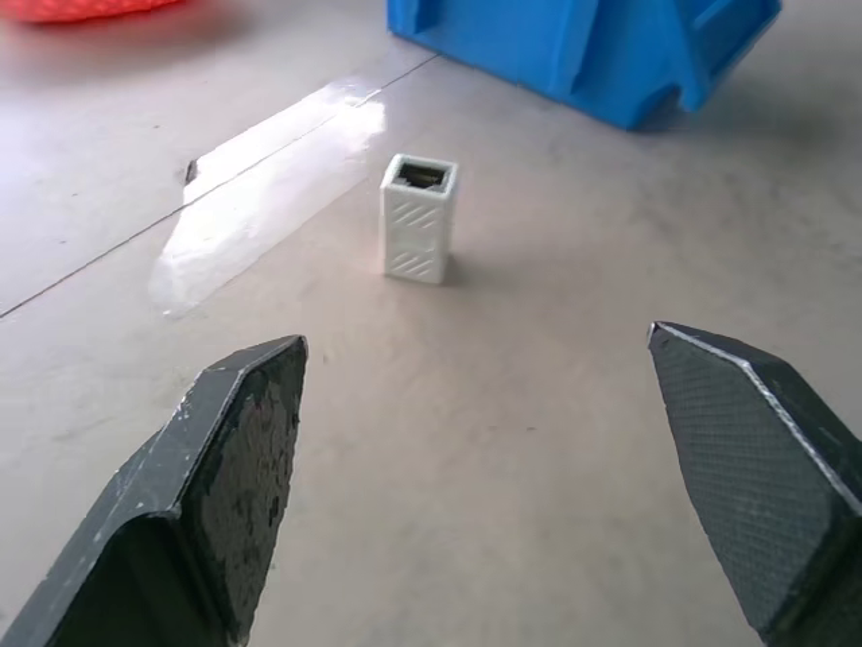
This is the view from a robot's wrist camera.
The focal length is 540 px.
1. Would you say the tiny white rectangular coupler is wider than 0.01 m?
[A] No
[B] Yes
B
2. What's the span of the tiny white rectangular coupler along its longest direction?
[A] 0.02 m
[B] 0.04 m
B
